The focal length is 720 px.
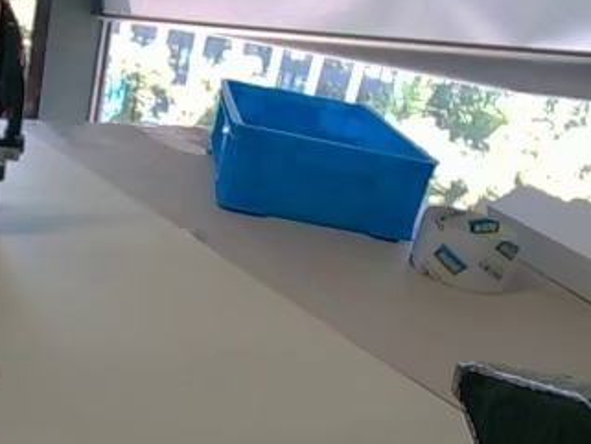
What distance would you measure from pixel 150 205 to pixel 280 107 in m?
0.255

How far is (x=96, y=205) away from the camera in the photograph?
0.599 metres

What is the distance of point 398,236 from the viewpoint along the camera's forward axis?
0.691 m

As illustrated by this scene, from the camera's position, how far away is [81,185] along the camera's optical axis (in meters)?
0.653

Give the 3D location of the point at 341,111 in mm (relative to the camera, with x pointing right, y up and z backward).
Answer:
(47, 120, -833)

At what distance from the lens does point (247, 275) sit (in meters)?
0.517

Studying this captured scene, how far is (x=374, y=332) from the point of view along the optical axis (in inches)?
18.63

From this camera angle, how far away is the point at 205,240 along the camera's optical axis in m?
0.577

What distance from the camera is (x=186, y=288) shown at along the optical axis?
1.524 feet

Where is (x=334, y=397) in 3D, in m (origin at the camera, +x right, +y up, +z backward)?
(0.019, -0.091, -0.375)

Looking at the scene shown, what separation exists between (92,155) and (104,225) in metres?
0.241

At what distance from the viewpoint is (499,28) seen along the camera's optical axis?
0.999 metres

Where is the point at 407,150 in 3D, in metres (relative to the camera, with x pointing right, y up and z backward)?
(0.107, 0.068, -0.747)

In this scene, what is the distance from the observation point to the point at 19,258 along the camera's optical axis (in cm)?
45.0
